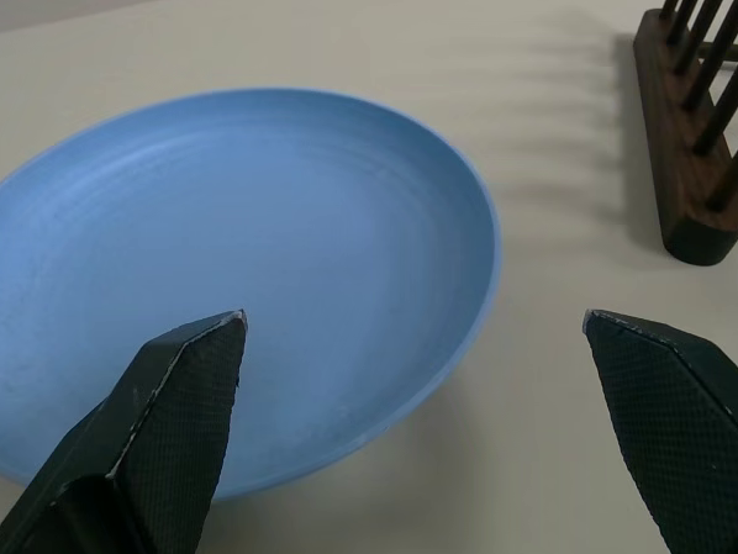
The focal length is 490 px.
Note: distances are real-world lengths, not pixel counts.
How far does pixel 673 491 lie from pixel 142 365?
0.082 meters

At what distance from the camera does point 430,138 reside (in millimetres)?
204

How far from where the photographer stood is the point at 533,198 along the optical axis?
0.222 metres

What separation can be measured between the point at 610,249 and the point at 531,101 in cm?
12.3

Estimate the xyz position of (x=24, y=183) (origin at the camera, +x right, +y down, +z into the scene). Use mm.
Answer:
(-139, -38, 195)

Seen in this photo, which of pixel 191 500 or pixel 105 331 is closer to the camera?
pixel 191 500

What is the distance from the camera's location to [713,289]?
188mm

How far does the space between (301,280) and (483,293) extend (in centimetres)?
7.0

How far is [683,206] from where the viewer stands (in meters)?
0.191

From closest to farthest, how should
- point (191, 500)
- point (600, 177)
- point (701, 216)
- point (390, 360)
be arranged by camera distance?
point (191, 500) → point (390, 360) → point (701, 216) → point (600, 177)

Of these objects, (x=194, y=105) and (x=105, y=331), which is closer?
(x=105, y=331)

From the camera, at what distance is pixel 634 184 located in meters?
0.232

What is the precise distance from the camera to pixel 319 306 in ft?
0.562

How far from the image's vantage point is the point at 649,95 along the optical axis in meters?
0.268

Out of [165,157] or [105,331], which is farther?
[165,157]

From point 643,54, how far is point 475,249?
22.3 cm

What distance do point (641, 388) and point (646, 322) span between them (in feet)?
0.041

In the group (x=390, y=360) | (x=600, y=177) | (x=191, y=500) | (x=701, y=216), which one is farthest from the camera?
(x=600, y=177)

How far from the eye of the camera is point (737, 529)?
6.1 cm

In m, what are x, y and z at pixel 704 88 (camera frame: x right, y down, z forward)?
(0.157, -0.089, 0.228)

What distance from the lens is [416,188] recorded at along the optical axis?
0.202 m

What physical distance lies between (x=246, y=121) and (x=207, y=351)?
0.607ft

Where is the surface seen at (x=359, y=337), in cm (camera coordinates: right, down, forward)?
(-0.3, 2.0, 15.8)
